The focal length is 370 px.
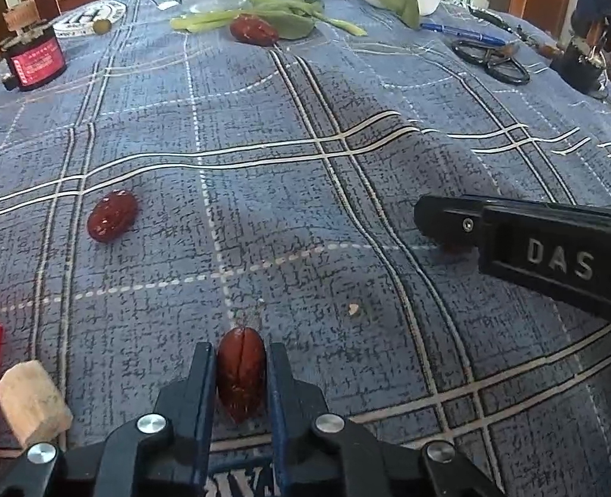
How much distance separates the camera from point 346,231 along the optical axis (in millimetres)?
168

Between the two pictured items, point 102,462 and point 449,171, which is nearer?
point 102,462

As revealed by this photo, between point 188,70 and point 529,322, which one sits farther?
point 188,70

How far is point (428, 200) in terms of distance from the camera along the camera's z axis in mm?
157

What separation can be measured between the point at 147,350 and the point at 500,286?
15.8 cm

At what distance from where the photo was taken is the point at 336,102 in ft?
0.710

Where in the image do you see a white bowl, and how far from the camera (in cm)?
[434,1], 38.6 cm

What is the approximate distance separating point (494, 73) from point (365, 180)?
0.250 meters

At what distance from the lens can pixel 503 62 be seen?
0.342 meters

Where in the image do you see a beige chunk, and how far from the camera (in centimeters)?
(33, 404), 8.8 centimeters

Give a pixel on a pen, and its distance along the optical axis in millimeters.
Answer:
(461, 32), 380 millimeters

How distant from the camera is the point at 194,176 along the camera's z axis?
0.179 m

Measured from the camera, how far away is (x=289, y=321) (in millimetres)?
140

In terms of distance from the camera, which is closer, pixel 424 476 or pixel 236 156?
pixel 424 476

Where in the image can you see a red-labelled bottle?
(36, 61)

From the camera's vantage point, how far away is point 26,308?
13.0 centimetres

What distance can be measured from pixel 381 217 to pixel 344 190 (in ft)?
0.080

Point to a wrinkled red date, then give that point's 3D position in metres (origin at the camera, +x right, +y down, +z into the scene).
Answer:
(240, 379), at (-0.019, 0.041, 0.108)

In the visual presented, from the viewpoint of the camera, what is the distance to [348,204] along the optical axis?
0.597ft

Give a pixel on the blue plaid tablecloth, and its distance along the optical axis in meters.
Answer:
(303, 154), 0.203 meters

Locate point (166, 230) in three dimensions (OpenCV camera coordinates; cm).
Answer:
(-6.5, -0.8, 16.2)

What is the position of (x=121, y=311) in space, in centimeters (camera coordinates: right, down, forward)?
(-7.5, 2.6, 13.5)

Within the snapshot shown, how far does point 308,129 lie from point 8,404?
0.683 ft
